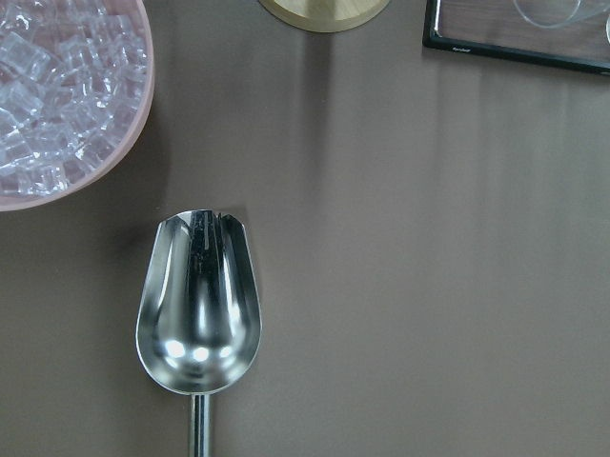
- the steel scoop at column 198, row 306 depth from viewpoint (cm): 35.4
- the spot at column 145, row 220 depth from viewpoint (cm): 37.8
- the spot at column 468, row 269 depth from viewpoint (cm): 40.6
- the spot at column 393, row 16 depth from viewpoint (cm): 39.5
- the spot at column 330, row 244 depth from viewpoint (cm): 39.4
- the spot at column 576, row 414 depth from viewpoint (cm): 41.9
